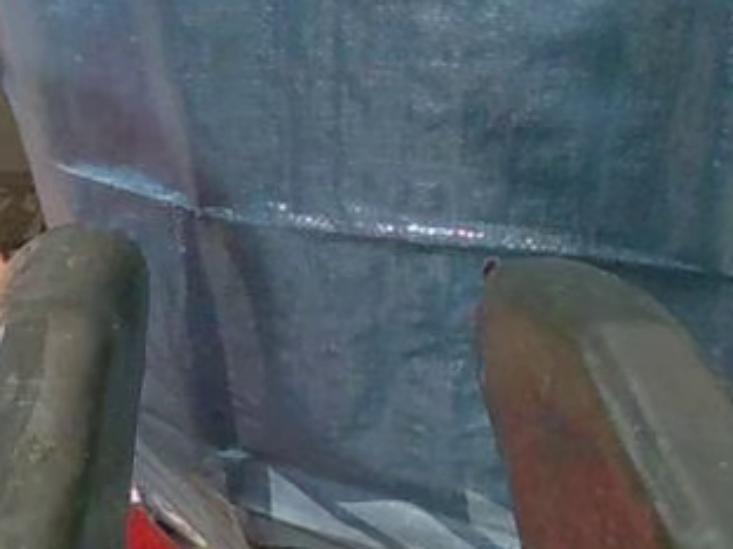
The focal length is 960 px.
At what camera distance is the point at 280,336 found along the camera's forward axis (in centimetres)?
45.9

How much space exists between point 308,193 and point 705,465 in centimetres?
33.7

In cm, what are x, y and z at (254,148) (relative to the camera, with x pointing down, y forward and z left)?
(-5.3, 38.8, 4.7)

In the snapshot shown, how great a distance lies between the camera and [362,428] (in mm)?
491

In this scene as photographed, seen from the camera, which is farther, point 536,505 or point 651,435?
point 536,505

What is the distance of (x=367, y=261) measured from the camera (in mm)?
418

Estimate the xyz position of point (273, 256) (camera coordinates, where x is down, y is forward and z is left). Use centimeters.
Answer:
(-0.9, 42.6, 4.3)

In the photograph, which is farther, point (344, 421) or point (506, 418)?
point (344, 421)

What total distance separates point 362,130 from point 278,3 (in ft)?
0.20

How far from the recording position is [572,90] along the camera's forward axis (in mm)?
350

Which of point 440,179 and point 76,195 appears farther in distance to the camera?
point 76,195

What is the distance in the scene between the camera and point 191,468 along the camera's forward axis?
1.903 ft

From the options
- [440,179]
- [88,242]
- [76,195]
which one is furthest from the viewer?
[76,195]

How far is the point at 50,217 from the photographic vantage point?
0.49m

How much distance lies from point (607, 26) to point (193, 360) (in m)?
0.27

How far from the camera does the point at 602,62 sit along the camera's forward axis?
34.1 centimetres

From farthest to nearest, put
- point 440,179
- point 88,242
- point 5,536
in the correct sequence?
point 440,179 > point 88,242 > point 5,536

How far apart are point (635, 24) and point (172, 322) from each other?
0.27m

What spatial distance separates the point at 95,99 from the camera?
0.40m

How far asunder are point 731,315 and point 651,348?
1.166 feet

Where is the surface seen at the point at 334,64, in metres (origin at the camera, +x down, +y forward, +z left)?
(-0.081, 0.355, 0.012)

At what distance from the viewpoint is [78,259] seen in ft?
0.26
